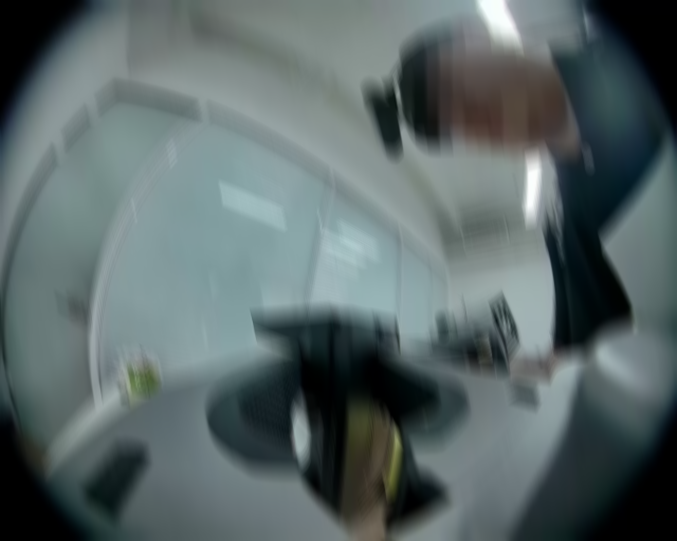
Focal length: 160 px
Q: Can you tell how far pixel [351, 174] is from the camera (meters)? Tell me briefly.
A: Maybe 1.345 metres.
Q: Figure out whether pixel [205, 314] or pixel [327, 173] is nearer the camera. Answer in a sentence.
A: Pixel [205, 314] is closest.
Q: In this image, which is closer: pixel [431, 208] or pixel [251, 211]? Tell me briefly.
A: pixel [251, 211]
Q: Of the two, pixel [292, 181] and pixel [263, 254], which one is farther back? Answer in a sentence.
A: Pixel [292, 181] is the more distant one.
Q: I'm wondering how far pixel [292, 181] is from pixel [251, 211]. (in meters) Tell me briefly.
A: ~0.375 metres
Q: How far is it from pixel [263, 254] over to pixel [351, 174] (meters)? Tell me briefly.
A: Around 1.097 metres.
